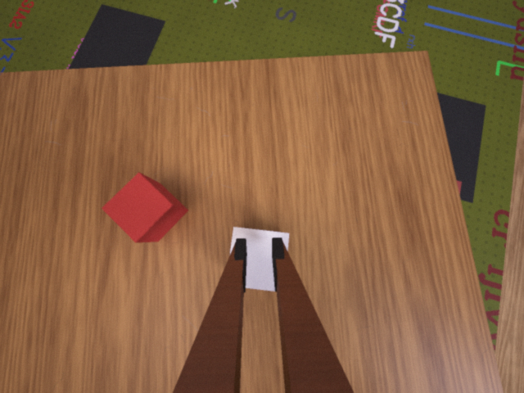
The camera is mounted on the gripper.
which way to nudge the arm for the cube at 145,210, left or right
left
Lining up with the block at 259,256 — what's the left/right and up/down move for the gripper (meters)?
0.000 metres left; 0.014 metres down
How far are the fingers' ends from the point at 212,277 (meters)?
about 0.069 metres
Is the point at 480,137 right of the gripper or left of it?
right
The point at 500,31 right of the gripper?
yep
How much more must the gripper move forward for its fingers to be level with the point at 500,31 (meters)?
about 0.172 metres
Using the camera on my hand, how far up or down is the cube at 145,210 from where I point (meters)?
0.008 metres up
